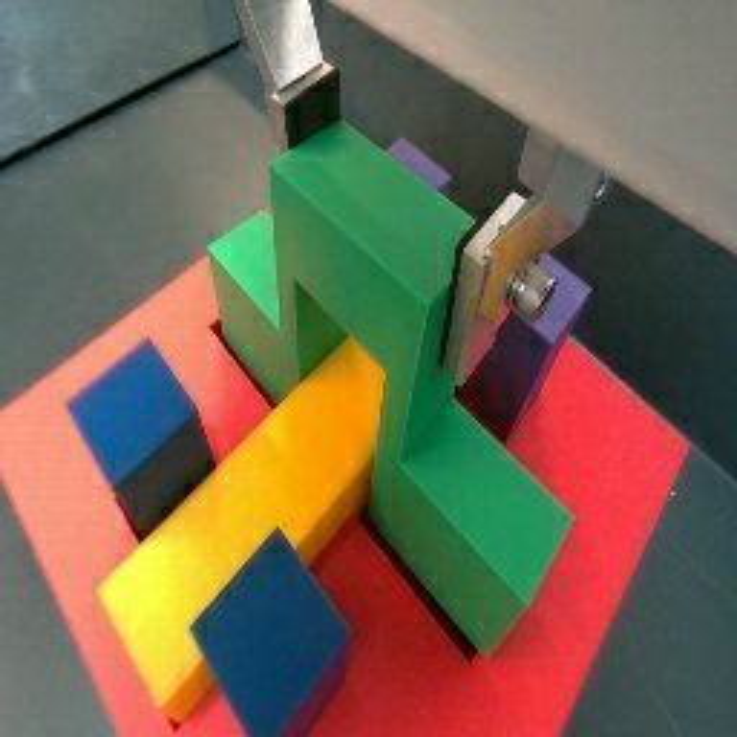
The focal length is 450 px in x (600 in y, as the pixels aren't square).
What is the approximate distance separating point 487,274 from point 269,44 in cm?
7.8

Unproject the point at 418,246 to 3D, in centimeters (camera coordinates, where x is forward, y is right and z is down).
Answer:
(11.4, 1.5, -2.3)

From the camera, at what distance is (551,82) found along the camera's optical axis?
0.061m

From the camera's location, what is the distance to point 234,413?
20.5 cm

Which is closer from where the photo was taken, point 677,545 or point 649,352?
point 677,545

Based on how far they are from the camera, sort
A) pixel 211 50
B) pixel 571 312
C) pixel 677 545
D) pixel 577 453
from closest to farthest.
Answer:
pixel 571 312
pixel 577 453
pixel 677 545
pixel 211 50

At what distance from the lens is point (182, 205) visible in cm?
34.1

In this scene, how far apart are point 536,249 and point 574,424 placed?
132mm

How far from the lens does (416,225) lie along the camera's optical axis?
118 millimetres

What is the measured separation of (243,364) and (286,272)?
0.098 meters

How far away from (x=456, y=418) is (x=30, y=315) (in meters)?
0.284

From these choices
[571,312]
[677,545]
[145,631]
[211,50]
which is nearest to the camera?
[145,631]

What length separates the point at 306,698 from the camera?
111 mm

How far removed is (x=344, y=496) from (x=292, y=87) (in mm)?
105

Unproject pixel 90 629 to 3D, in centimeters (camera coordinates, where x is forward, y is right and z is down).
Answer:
(16.2, -9.8, 7.1)

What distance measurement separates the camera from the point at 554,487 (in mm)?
196

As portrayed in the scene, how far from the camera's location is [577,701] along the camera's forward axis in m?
0.208

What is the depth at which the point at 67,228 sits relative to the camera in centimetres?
32.4

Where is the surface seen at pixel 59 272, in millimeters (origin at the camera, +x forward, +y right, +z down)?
(306, -207, -50)

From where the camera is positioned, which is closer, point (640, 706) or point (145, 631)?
point (145, 631)

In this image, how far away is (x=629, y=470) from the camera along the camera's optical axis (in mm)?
202

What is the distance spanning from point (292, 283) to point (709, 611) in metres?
0.246

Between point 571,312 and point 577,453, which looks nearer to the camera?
point 571,312
